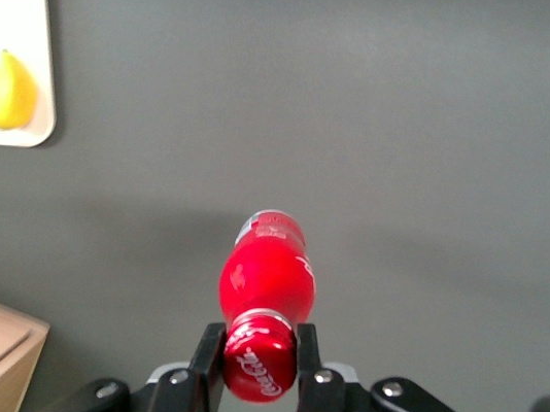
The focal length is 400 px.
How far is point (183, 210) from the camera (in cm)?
48.8
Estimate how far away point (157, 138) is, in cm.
46.7
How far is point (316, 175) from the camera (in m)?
0.478
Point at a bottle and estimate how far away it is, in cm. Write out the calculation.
Pixel: (268, 280)
Edge pixels: (220, 306), (311, 306)
Span in pixels = 311 - 220 = 91 px
Real span ≈ 4.2 cm
Depth = focal length * real span / span in pixels = 400 * 4.2 / 91 = 18.5 cm
